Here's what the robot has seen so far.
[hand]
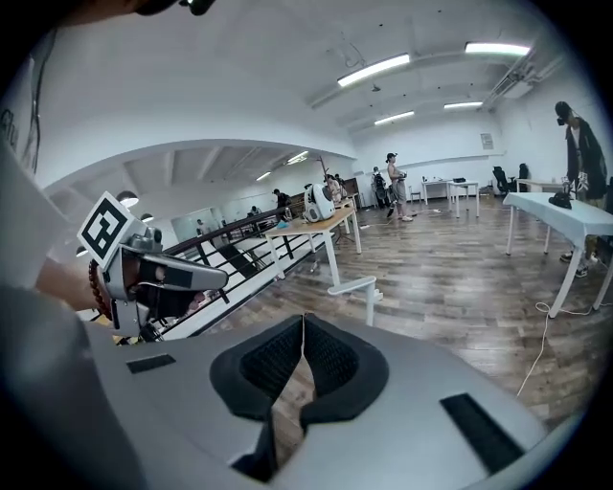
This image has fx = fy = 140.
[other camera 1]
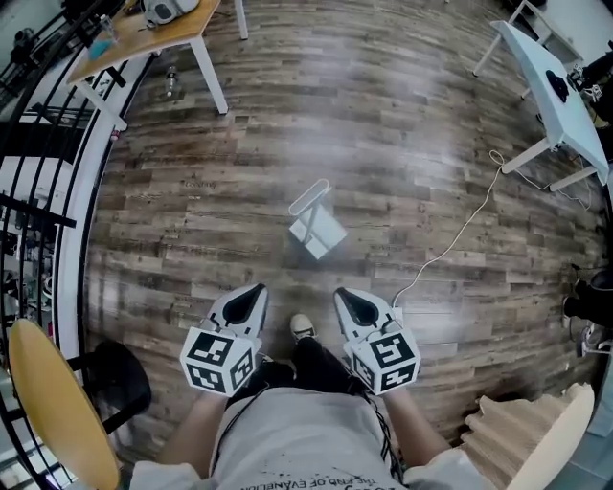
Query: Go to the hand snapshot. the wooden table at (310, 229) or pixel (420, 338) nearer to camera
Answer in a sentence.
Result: Pixel (420, 338) is closest.
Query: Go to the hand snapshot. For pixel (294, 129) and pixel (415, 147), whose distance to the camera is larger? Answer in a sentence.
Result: It would be pixel (415, 147).
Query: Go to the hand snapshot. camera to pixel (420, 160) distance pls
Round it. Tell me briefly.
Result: Looks like 4.2 meters.
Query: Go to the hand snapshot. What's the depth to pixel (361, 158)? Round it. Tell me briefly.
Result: 5.3 meters from the camera.
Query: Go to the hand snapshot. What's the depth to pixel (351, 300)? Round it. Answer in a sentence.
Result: It's 1.4 meters away.
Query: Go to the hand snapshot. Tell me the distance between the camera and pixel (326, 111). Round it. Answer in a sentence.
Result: The camera is 3.4 meters from pixel (326, 111).
